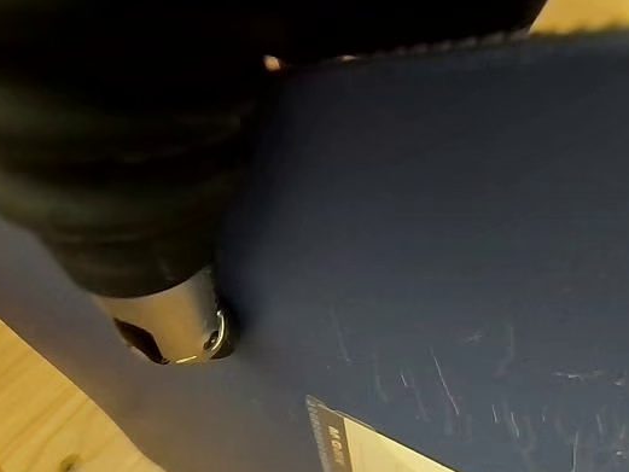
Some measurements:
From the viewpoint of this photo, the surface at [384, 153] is 0.06m away.
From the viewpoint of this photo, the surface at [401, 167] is 0.06m away.
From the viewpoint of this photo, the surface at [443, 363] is 0.08m away.
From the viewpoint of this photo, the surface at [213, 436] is 0.17m away.
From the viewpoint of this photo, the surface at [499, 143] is 0.06m away.
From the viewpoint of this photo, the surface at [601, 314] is 0.06m away.
